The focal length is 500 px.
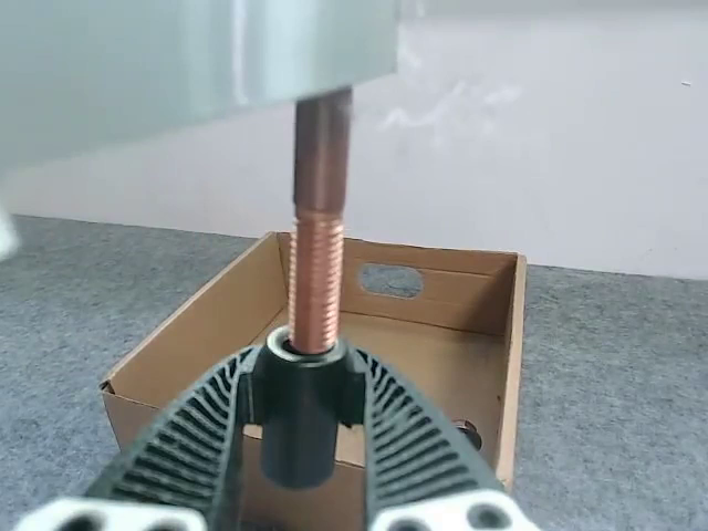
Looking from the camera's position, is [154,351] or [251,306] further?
[251,306]

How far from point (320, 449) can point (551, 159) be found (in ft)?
1.21

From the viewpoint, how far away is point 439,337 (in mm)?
360

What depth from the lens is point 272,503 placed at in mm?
232

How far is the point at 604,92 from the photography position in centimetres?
38.3

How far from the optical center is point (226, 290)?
0.31 metres

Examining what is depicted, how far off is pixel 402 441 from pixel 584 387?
25.8cm

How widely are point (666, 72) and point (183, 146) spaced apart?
44.9cm

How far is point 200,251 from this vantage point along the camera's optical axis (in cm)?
51.8

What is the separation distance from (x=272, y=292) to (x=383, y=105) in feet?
0.65

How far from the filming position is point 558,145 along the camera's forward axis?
411 mm

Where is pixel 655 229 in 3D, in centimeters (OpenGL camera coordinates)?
(24.3, 3.1, -41.7)

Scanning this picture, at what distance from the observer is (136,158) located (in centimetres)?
56.5

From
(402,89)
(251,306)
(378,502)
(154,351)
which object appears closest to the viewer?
(378,502)

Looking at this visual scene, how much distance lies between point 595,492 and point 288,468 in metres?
0.19

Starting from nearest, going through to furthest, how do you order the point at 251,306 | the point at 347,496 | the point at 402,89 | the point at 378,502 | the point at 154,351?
1. the point at 378,502
2. the point at 347,496
3. the point at 154,351
4. the point at 251,306
5. the point at 402,89

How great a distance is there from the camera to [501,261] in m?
0.34

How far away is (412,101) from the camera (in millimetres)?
433

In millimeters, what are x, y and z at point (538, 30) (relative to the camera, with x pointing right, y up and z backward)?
(132, 178, -378)

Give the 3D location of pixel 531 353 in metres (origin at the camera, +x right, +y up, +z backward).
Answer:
(0.115, -0.059, -0.341)

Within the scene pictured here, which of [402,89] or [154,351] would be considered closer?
[154,351]

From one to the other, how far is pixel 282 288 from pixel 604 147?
0.28 meters

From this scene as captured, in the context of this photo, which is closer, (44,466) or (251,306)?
(44,466)
